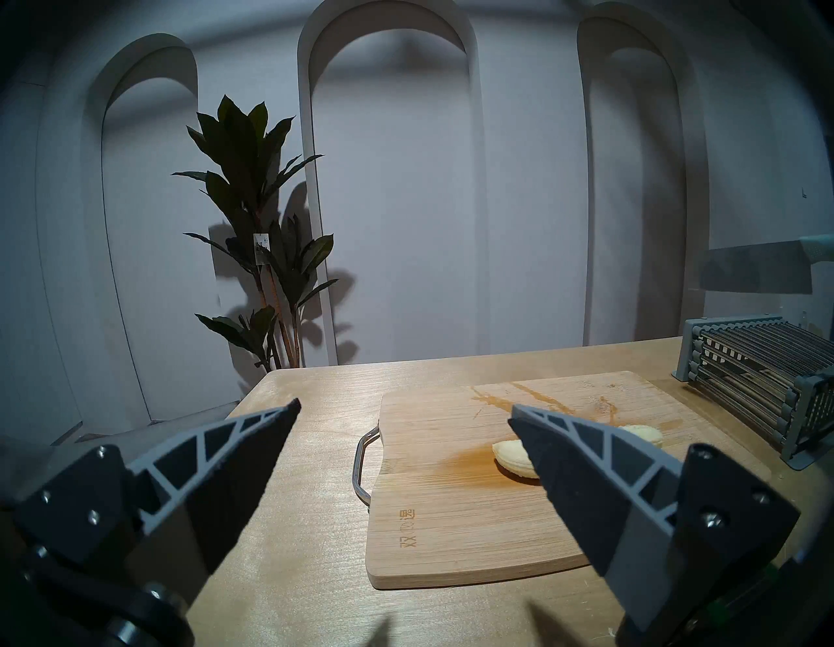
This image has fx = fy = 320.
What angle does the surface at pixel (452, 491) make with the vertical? around 90°
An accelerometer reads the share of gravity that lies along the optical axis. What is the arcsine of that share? around 15°
